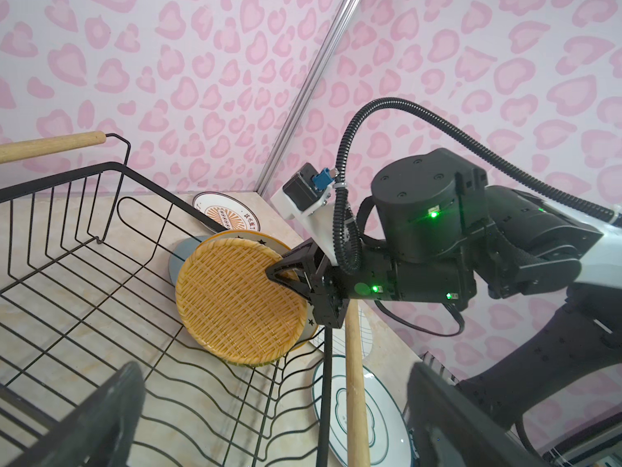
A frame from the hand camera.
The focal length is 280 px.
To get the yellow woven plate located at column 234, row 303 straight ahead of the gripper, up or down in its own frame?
down

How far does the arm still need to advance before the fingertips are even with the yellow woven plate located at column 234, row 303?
approx. 23.3 cm

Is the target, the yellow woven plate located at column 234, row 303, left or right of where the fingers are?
left

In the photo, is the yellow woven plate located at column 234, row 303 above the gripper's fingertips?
yes

